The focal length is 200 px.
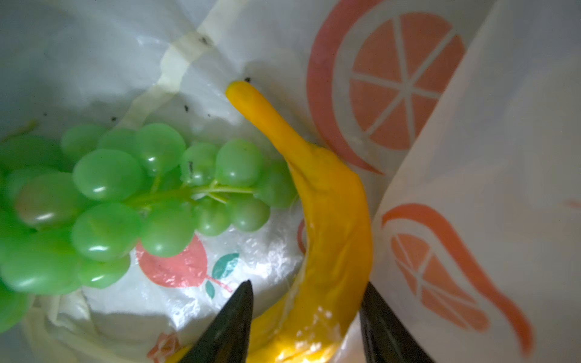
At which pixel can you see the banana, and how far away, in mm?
[330,220], 80 mm

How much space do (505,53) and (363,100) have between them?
0.05m

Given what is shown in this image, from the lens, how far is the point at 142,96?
0.281 ft

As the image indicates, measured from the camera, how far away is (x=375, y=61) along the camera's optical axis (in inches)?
3.04

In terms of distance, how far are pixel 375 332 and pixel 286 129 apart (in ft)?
0.25

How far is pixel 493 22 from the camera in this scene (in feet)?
0.23

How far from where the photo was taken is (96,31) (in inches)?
3.06

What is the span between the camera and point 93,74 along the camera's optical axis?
83mm

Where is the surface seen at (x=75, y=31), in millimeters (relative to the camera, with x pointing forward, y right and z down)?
(78, -88, -52)

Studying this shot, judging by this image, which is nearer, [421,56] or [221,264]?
[421,56]

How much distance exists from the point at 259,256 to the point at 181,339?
0.280 ft

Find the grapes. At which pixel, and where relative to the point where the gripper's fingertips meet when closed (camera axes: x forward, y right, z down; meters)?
(126,194), offset (-0.012, -0.070, -0.043)

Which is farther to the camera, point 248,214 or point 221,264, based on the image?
point 221,264

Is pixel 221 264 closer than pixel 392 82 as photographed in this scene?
No

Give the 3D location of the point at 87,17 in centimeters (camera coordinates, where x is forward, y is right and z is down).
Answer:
(7.7, -8.1, -5.6)

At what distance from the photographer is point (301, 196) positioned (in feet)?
0.28

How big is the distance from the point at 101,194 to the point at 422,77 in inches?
5.13

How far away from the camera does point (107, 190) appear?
78 millimetres

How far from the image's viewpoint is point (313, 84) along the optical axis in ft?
0.27
